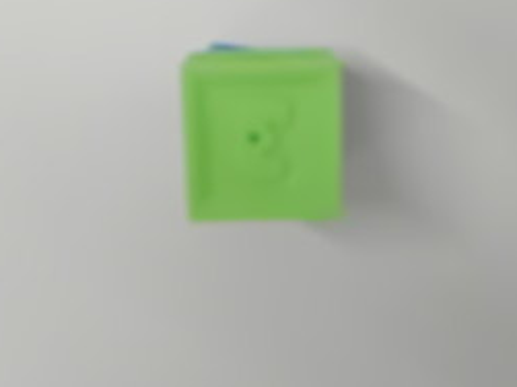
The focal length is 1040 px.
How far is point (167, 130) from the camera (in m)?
0.46
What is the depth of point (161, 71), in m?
0.46
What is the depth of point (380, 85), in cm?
45.7
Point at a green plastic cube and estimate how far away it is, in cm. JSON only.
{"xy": [260, 106], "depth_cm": 36.1}
